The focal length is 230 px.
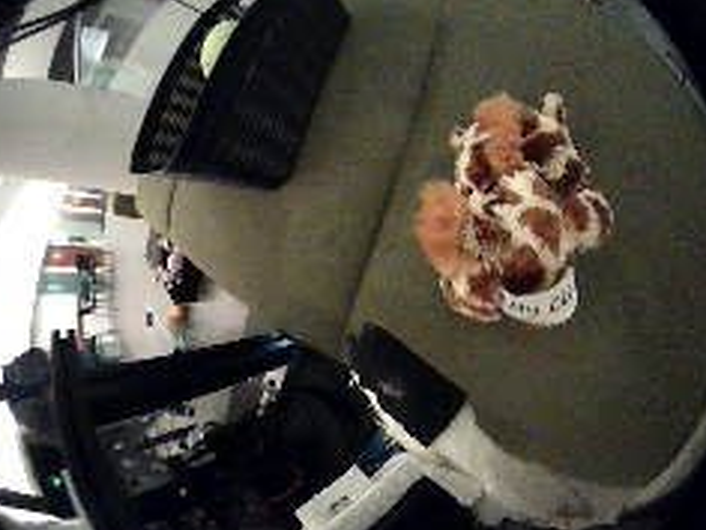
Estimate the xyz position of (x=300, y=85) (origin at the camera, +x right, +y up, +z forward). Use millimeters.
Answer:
(-58, 215, 222)

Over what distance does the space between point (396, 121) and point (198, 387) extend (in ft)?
1.267

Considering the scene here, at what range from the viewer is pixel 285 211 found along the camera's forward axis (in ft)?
0.914

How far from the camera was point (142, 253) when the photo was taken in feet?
7.256

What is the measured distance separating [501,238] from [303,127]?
263mm

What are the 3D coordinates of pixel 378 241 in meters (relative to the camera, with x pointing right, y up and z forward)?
(0.026, 0.024, 0.230)

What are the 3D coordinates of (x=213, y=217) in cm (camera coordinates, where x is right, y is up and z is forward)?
(-25.0, 9.0, 36.3)

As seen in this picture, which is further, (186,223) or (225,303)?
(225,303)

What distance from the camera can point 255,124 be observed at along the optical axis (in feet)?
0.639

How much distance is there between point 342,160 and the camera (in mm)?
244

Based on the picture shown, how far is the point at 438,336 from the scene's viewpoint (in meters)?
0.196

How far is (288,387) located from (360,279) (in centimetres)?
32.1

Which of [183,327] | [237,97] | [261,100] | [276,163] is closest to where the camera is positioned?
[237,97]

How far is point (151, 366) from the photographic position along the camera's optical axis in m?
0.182

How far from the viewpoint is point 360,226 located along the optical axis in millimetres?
236

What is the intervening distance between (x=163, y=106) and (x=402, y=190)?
1.473 feet

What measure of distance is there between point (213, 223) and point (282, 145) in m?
0.220

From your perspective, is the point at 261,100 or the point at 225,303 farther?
the point at 225,303

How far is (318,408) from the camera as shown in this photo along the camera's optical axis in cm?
36.7

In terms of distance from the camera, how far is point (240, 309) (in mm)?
1041

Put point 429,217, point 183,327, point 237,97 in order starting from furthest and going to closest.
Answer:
point 183,327 → point 237,97 → point 429,217

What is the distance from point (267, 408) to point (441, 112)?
593 millimetres

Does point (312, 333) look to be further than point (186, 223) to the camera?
No
